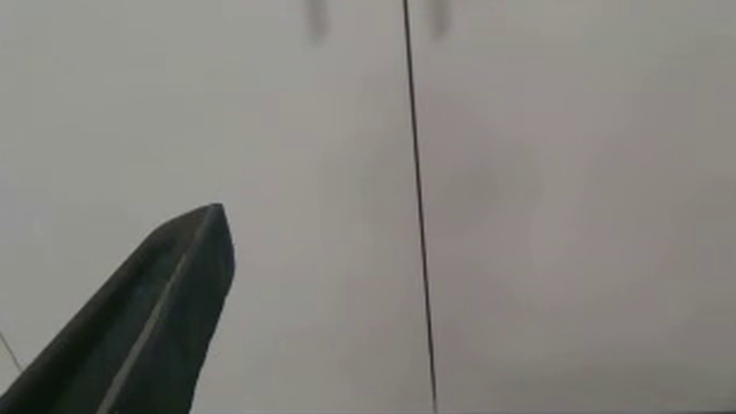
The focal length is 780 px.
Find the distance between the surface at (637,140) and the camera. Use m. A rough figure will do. 0.57 m.
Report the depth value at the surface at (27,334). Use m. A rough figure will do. 0.76 m.
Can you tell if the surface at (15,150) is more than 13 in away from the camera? Yep.
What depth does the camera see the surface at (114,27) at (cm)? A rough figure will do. 57 cm.
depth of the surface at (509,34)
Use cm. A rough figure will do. 54 cm.
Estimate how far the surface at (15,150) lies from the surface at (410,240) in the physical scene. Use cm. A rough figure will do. 32 cm.
